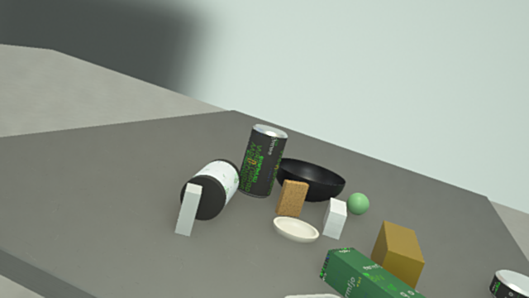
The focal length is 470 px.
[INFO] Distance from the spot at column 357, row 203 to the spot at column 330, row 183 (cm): 9.5
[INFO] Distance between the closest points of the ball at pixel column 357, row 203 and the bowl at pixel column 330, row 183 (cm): 1.8
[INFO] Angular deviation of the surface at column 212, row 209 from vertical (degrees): 0
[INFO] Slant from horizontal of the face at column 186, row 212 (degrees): 90
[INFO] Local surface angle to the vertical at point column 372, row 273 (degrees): 90
